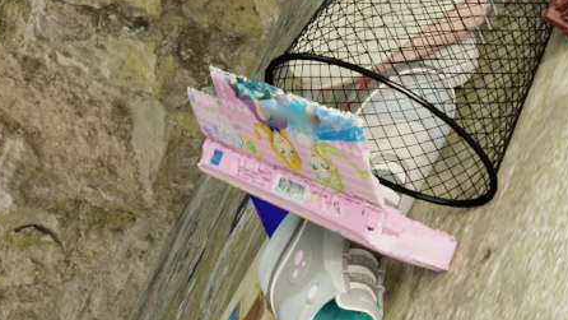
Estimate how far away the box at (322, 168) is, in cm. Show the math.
Edges: (197, 120), (455, 238)
Real span ≈ 21.1 cm
Span in the image = √((455 - 197)² + (238 - 120)²) = 284 px
Focal length ≈ 1170 px
Depth = focal length × real span / span in the image = 1170 × 21.1 / 284 = 86.9 cm
